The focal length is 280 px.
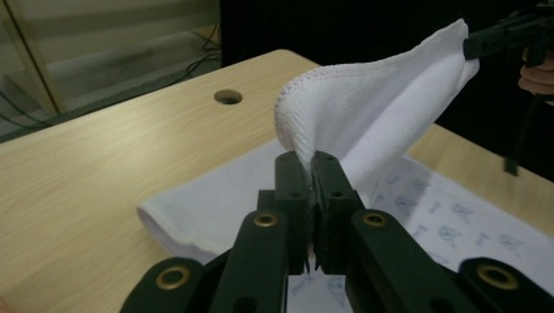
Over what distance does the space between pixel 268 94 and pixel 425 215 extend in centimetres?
32.1

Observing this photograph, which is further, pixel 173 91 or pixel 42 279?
pixel 173 91

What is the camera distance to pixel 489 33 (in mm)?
304

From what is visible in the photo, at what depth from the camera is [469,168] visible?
44.8cm

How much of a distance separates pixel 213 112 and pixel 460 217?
0.39 metres

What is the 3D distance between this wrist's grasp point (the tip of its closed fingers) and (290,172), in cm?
2.3

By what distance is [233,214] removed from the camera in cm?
32.4

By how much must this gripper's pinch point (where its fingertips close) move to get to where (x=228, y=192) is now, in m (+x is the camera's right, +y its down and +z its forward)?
(-0.070, 0.036, 0.233)

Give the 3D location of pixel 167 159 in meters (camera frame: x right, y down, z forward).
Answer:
(-0.143, 0.004, 0.371)

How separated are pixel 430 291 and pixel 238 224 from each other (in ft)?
0.93

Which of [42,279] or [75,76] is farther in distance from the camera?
[75,76]

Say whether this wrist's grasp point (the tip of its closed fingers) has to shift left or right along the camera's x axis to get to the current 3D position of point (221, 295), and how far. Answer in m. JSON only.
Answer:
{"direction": "left", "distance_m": 0.019}

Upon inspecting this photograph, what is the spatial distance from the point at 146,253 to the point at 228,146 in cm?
17.8

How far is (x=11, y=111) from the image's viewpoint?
1206mm

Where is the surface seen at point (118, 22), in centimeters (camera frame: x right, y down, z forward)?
(-75.8, -64.0, 134.1)

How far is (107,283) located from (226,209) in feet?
0.43

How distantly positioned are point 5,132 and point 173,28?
3.076 ft

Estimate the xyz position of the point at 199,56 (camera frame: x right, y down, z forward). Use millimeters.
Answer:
(-535, -688, 1940)

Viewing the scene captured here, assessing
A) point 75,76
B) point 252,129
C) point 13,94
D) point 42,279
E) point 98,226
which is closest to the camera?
point 42,279

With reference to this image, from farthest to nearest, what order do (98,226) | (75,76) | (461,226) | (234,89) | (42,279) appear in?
(75,76)
(234,89)
(461,226)
(98,226)
(42,279)

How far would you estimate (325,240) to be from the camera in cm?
7.8

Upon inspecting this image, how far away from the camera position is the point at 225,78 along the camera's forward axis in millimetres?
537

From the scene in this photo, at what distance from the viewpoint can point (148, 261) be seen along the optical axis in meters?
0.27

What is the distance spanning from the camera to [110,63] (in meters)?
1.67

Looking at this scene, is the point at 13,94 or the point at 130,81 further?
the point at 130,81

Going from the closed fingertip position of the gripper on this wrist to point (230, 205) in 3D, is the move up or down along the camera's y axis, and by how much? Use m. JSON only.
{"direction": "down", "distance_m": 0.050}

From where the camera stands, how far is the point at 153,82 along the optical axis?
1678 mm
